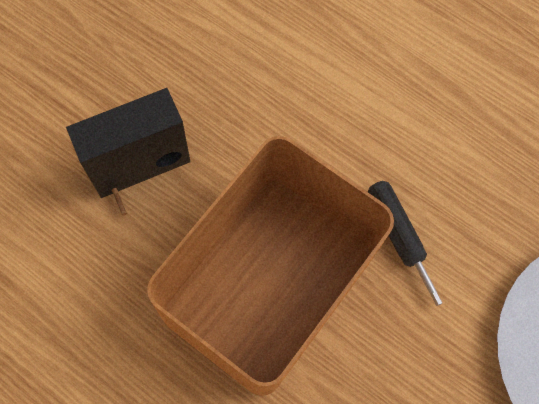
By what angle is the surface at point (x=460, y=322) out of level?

0°

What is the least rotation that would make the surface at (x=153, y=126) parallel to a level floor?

1°

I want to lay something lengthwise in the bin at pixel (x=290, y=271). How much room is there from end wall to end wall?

0.15 metres

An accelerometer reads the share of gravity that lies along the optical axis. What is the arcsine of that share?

70°

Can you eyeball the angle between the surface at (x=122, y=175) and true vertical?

0°

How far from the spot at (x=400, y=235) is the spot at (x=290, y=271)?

0.09 metres

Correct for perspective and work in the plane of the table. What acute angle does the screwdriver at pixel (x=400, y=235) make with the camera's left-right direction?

66°

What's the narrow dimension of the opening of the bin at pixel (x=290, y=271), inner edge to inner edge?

0.11 metres

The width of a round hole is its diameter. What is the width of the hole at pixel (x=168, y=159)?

0.02 metres

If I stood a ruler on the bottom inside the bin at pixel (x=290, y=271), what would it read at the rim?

0.08 metres

